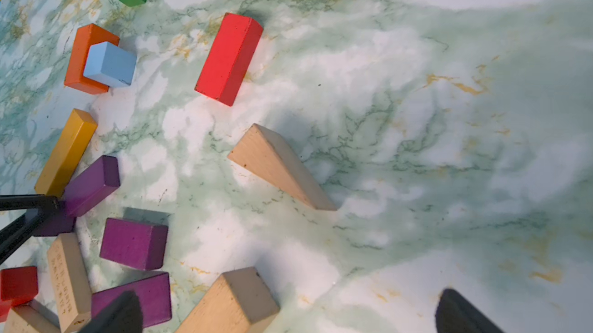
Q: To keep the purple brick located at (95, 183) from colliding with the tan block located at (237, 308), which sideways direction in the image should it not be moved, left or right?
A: right
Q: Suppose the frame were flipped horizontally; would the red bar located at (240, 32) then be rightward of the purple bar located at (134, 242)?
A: no
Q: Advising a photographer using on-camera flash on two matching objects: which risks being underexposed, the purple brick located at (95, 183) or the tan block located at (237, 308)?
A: the purple brick
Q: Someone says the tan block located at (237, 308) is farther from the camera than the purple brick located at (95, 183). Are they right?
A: no
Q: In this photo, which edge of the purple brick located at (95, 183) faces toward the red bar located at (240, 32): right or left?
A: right
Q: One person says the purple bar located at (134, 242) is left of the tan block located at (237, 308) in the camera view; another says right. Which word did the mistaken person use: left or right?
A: right
